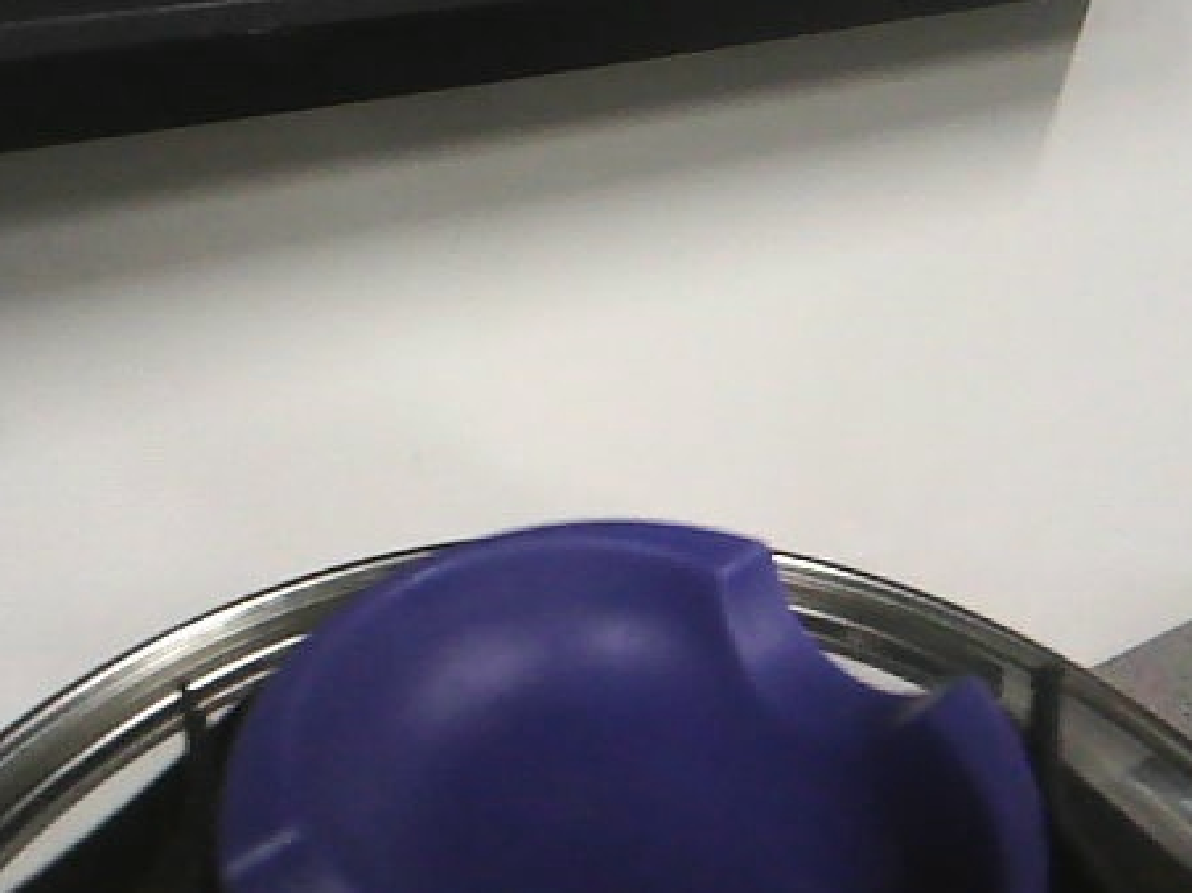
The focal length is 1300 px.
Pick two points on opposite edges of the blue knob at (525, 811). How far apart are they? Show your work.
Actual size ≈ 5.9 cm
Endpoints: (223, 811), (1040, 811)
Apparent size = 1040 − 223 = 817 px
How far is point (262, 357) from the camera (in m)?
0.337
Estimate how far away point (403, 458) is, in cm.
36.7
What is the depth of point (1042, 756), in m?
0.103
